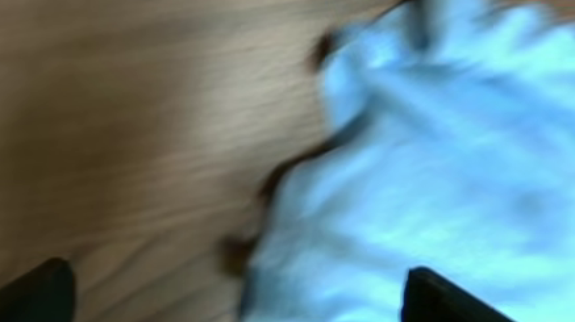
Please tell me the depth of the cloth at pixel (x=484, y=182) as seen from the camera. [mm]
176 mm
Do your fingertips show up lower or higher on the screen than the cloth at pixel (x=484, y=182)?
lower
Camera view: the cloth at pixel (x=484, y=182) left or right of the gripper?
right
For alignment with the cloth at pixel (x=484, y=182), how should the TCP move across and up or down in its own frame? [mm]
101 mm to the right; 24 mm down
